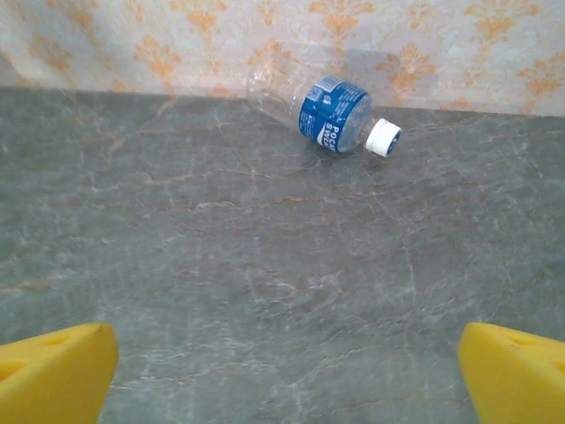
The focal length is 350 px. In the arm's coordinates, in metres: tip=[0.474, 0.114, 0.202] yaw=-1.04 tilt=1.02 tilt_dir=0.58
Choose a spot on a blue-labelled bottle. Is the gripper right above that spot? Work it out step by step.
Blue-labelled bottle: pixel (320, 106)
Where the gripper would land: (307, 392)
Error right in the picture ≈ 0.022 m
Error up in the picture ≈ 0.228 m
Picture right, in the arm's axes = (cos(yaw), sin(yaw)) = (cos(-1.04), sin(-1.04)) = (0.506, -0.862)
Picture up, in the arm's axes = (-sin(yaw), cos(yaw)) = (0.862, 0.506)
Move = error right × picture right + error up × picture up = 0.022 × (0.506, -0.862) + 0.228 × (0.862, 0.506) = (0.208, 0.096) m
New position = tip + move = (0.474, 0.114) + (0.208, 0.096) = (0.682, 0.210) m
Distance to move = √(0.208² + 0.096²) = 0.229 m
Lined up (within 0.02 m)? 0.229 ≥ 0.02, so no
